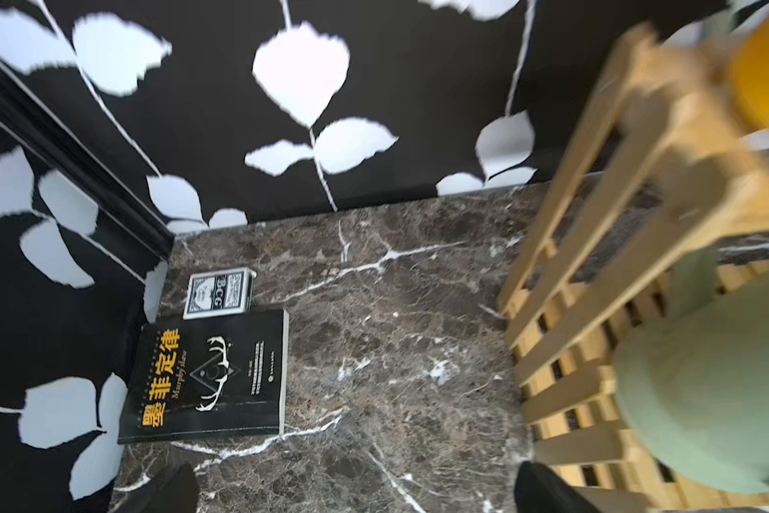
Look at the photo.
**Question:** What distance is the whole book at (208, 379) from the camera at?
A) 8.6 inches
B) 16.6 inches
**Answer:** B

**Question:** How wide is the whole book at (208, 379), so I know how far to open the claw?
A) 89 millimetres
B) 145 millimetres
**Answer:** B

